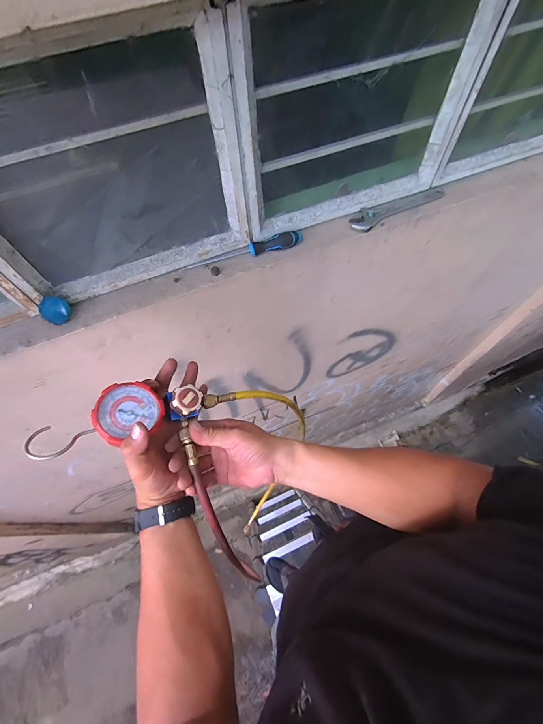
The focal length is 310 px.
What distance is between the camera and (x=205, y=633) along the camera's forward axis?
0.34m

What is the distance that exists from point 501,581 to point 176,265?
66.6cm

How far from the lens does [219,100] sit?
447mm

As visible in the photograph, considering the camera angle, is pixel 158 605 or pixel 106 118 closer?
pixel 158 605

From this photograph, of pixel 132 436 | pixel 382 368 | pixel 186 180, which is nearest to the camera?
pixel 132 436

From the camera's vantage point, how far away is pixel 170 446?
384 millimetres

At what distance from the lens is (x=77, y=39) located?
0.35m

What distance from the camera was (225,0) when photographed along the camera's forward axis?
36.7 centimetres

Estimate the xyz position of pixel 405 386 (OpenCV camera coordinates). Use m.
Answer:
(0.909, 0.168, 2.124)

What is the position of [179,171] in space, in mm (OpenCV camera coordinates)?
(-154, -320, 524)

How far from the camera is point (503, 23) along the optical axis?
49.5 centimetres

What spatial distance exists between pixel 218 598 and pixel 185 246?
1.951 feet

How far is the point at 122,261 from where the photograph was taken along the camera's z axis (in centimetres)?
62.1

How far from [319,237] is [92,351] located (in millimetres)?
556

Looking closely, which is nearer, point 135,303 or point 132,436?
point 132,436

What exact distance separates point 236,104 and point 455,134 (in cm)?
47.1

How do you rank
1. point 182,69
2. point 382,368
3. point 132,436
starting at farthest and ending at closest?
point 382,368
point 182,69
point 132,436

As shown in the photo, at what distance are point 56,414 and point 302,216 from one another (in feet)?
2.56

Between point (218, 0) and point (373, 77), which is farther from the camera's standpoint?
point (373, 77)

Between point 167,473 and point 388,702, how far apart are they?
0.904 feet

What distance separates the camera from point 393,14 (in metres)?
0.47

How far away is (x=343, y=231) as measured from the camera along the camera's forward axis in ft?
2.28

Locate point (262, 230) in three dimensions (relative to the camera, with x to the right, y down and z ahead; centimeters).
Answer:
(-2.0, -27.9, 66.3)
